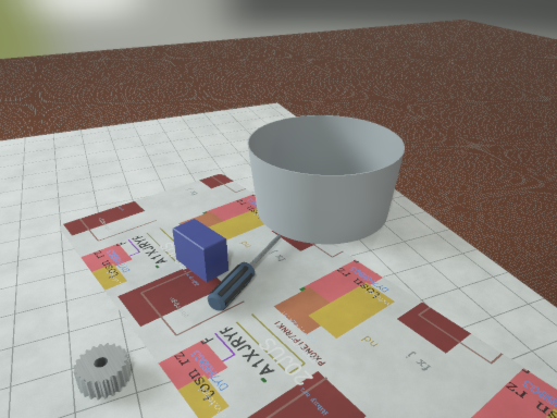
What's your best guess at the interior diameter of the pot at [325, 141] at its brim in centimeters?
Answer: 22.5 cm
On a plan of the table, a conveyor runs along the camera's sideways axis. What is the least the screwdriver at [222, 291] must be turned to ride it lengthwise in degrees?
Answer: 62°
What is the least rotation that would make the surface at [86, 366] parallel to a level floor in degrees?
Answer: 0°
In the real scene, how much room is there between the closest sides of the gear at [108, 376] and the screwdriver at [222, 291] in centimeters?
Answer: 10.8 cm
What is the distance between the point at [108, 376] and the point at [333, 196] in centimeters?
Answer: 33.8 cm
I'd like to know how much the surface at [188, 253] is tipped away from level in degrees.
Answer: 90°
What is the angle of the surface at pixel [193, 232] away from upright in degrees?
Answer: 89°
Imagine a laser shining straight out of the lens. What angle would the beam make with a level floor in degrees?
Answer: 30°
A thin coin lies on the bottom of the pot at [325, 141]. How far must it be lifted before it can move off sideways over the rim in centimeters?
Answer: 10.7 cm
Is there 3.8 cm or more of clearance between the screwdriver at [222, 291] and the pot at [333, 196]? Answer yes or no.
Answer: no
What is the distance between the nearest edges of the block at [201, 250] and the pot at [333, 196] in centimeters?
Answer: 10.1 cm
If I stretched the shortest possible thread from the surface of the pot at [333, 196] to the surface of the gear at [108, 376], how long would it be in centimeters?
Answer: 28.1 cm
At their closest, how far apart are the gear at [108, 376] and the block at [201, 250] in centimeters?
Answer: 14.3 cm
